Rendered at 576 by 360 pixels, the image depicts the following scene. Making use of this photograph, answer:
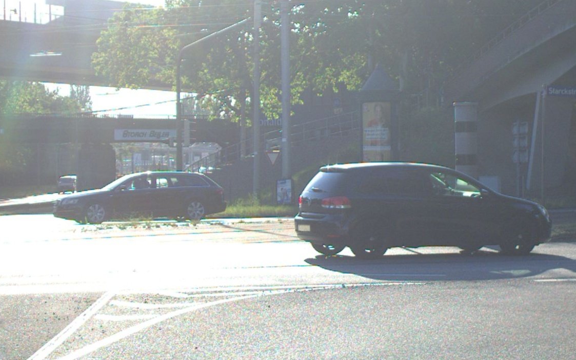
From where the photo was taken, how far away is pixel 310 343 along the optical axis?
14.8 meters

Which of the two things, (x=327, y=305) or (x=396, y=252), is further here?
(x=396, y=252)

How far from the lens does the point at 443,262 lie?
25.9m

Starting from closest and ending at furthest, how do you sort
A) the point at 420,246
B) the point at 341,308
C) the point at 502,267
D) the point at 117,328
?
the point at 117,328 < the point at 341,308 < the point at 502,267 < the point at 420,246

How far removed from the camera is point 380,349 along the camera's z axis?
14.4 metres

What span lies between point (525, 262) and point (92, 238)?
10.7 m

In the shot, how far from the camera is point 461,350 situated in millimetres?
14481

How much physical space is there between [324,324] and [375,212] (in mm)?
10050

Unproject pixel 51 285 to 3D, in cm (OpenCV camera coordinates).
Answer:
(-293, 129, 2171)

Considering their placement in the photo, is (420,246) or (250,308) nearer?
(250,308)

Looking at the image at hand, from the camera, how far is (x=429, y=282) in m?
22.0

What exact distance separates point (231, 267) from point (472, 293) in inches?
223

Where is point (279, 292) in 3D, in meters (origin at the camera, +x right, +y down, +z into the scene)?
(-0.10, 1.30, 20.48)

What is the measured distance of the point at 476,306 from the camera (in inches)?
736

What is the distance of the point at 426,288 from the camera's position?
819 inches

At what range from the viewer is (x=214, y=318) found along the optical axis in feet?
56.3

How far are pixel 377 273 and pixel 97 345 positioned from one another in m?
9.29

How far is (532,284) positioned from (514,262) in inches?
170

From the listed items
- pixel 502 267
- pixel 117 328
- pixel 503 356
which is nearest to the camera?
pixel 503 356

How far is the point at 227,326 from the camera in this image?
53.3 ft

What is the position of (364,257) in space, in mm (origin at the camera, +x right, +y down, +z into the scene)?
(1179, 1187, 27172)

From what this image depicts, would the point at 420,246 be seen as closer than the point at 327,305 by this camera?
No

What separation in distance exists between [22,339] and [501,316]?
4965 mm
